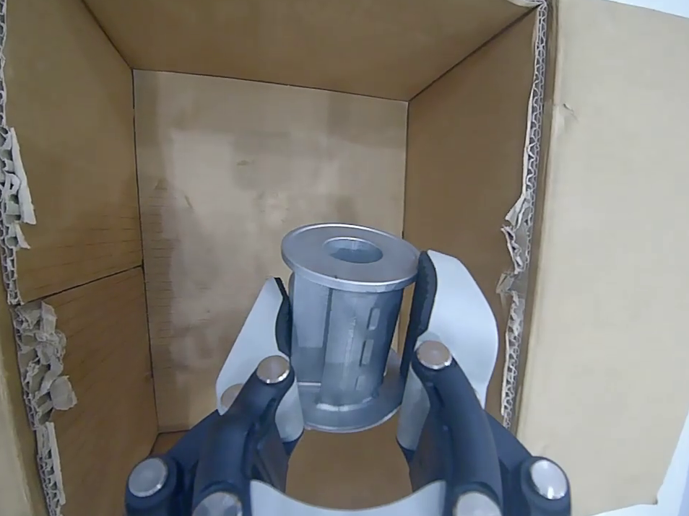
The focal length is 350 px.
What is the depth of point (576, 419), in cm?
20.6
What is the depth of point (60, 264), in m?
0.15
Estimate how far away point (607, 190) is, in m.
0.19
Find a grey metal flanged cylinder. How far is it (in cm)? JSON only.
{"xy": [347, 325], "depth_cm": 10.4}
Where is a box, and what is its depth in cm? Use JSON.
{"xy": [69, 99], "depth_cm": 16.1}
